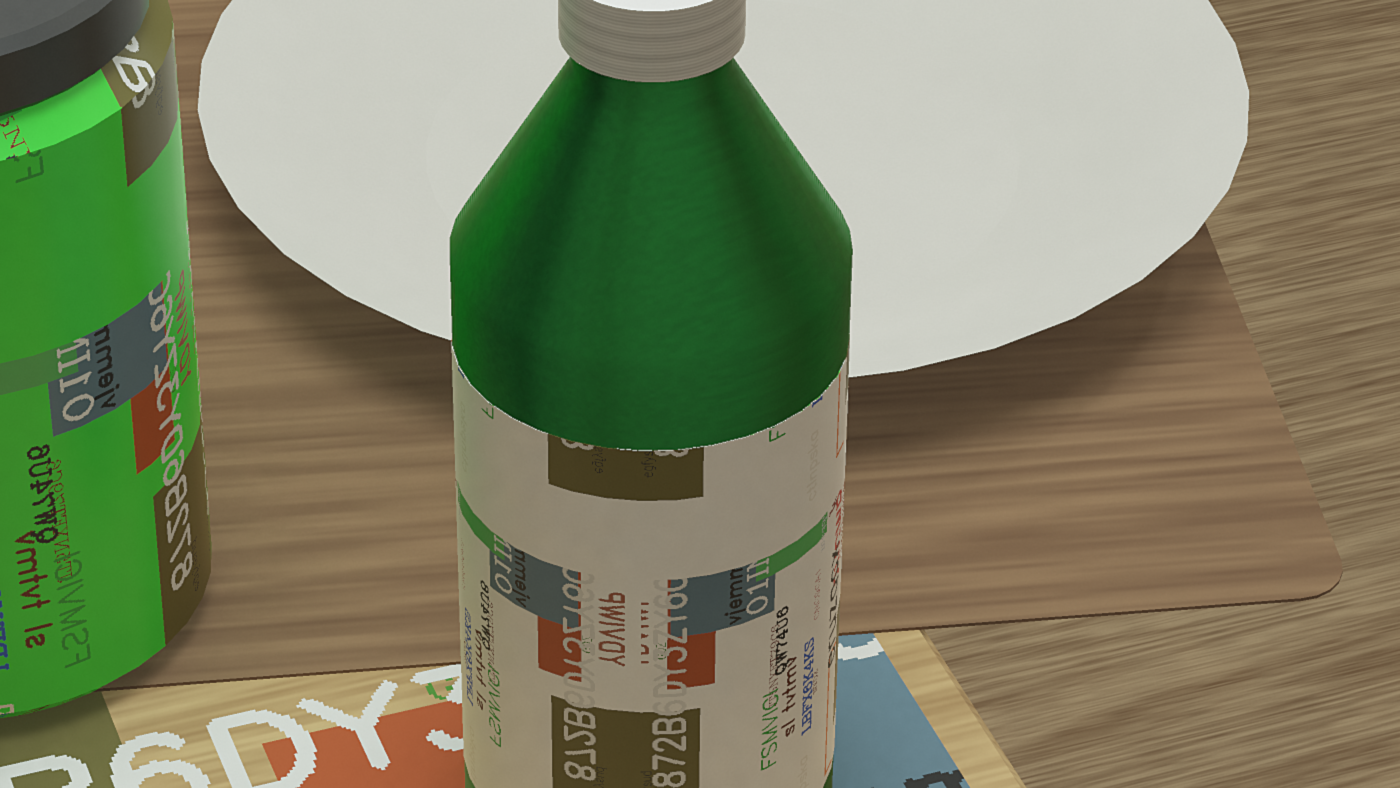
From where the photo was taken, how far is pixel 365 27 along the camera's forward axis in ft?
3.177

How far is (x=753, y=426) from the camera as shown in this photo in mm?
690

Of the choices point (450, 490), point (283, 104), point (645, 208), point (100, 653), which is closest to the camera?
point (645, 208)

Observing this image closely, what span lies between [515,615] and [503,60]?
0.281 m

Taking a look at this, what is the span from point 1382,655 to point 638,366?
122.9cm

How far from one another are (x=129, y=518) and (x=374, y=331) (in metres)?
0.129

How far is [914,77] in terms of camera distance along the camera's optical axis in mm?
970

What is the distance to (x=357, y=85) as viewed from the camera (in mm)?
954

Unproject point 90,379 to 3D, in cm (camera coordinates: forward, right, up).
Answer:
(75.3, -10.8, 0.3)

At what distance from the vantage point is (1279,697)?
1.837 meters

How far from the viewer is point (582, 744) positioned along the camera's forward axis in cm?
72.7

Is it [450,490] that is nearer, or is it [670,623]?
[670,623]

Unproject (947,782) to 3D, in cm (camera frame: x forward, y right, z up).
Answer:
(78.2, 4.6, -7.2)

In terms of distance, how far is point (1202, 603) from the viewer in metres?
0.824

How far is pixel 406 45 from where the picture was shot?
97.0cm

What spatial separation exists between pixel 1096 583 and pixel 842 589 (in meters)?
0.050

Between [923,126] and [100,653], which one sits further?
[923,126]

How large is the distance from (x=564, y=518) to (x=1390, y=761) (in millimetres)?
1157

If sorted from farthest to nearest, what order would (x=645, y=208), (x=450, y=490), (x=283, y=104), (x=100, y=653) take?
1. (x=283, y=104)
2. (x=450, y=490)
3. (x=100, y=653)
4. (x=645, y=208)

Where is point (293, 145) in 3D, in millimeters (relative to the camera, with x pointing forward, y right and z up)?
(923, -88, 54)

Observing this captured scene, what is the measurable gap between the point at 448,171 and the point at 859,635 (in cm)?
17.6

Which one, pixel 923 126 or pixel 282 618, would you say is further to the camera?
pixel 923 126

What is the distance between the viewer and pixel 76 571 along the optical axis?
2.537 feet
